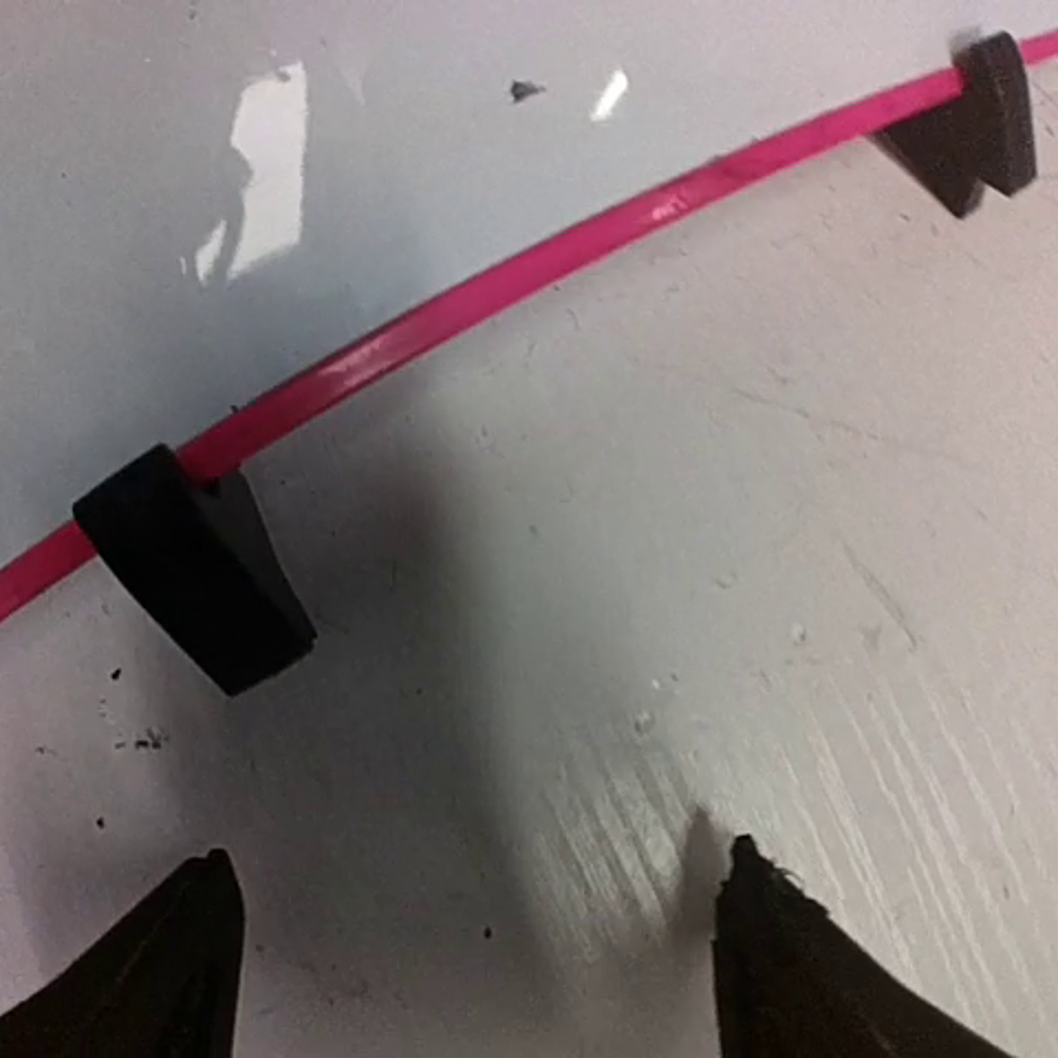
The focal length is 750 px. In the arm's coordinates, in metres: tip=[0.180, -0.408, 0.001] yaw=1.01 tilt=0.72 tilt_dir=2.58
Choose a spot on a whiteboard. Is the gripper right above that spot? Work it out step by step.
Whiteboard: at (89, 221)
Going straight down, the gripper lands at: (486, 888)
Error right in the image ≈ -0.083 m
Error up in the image ≈ 0.121 m
Image right, in the arm's axes = (cos(yaw), sin(yaw)) = (cos(1.01), sin(1.01)) = (0.532, 0.847)
Image up, in the arm's axes = (-sin(yaw), cos(yaw)) = (-0.847, 0.532)
Move = error right · image right + error up · image up = -0.083 · (0.532, 0.847) + 0.121 · (-0.847, 0.532) = (-0.147, -0.006) m
Target = tip + move = (0.180, -0.408) + (-0.147, -0.006) = (0.033, -0.414) m
Distance to move = √((-0.147)² + (-0.006)²) = 0.147 m
Lined up (within 0.02 m)? 0.147 ≥ 0.02, so no
